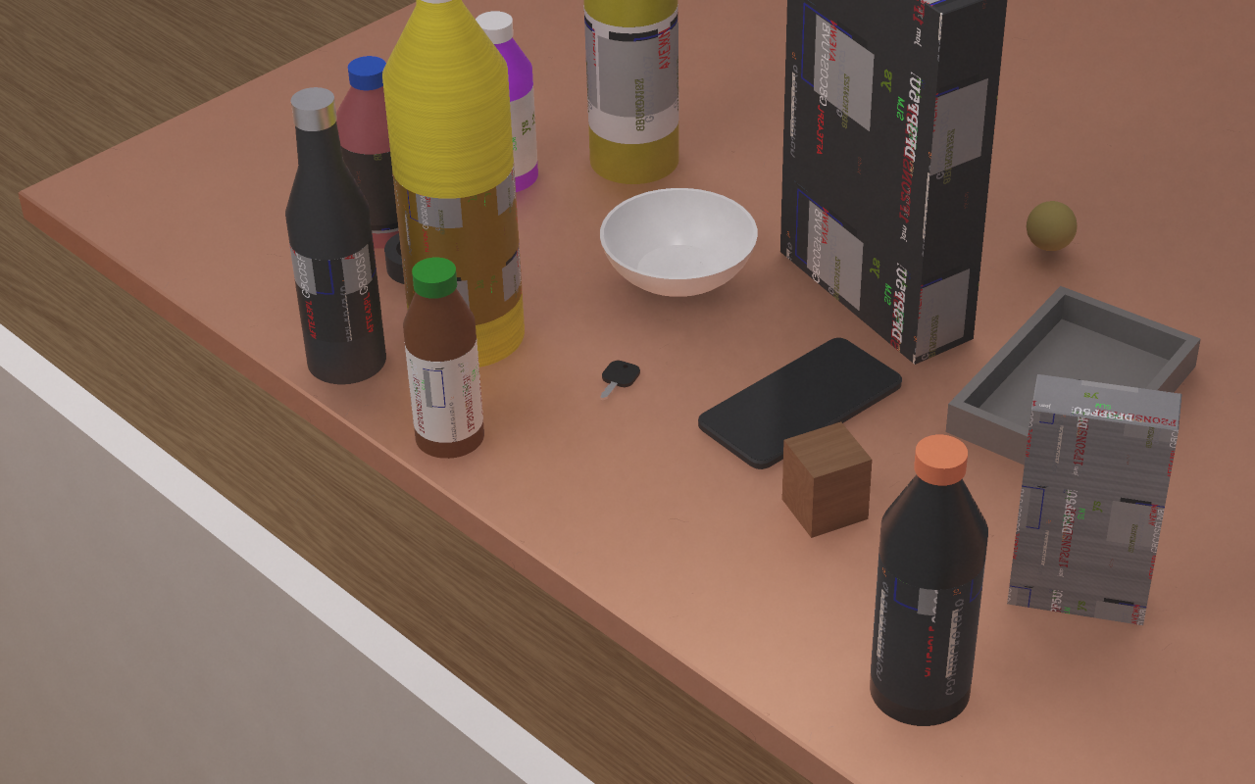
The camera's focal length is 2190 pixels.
Comparing the key near (619, 376) with the box near (1092, 498), the object at greater depth is the key.
The 3D distance between the box near (1092, 498) and the key near (619, 376) comes to 0.4 metres.
In this photo, of the surface at (669, 245) and the surface at (1092, 577), the one closer to the camera is the surface at (1092, 577).
From the look of it, the bottle near (332, 251) is 1.6 metres from the camera.
Measured from the camera, the surface at (664, 278) is 1.7 metres away.
Looking through the camera, the surface at (663, 701) is about 2.5 metres away.
